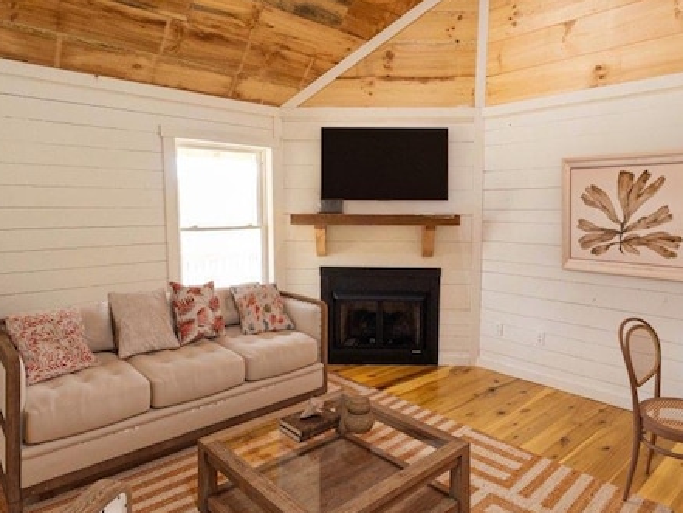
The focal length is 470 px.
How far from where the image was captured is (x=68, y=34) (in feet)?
10.2

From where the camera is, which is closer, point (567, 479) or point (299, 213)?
point (567, 479)

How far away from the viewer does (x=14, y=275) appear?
3.26 m

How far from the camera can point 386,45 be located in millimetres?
4173

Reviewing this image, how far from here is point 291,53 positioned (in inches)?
156

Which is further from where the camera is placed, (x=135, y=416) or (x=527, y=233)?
(x=527, y=233)

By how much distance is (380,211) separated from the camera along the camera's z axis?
14.3 ft

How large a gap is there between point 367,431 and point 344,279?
2.09 metres

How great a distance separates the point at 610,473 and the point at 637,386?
2.10 feet

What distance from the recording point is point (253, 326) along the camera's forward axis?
12.2ft

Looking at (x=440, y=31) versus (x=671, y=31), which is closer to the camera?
(x=671, y=31)

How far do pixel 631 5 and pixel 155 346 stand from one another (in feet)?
13.5

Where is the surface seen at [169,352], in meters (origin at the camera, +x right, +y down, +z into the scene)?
(-1.15, 0.64, 3.26)

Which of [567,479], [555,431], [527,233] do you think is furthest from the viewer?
[527,233]

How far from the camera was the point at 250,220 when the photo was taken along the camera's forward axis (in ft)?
14.9

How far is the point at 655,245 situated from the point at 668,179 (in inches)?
18.5

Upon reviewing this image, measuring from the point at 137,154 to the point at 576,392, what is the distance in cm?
397

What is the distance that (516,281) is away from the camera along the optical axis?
404 cm

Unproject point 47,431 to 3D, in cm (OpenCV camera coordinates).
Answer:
(-146, 87, 248)

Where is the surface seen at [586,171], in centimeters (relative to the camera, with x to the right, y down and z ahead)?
(190, -66, 345)

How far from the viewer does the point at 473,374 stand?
4.17m

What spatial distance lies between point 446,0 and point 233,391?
145 inches

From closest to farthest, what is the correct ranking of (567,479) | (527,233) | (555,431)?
(567,479)
(555,431)
(527,233)
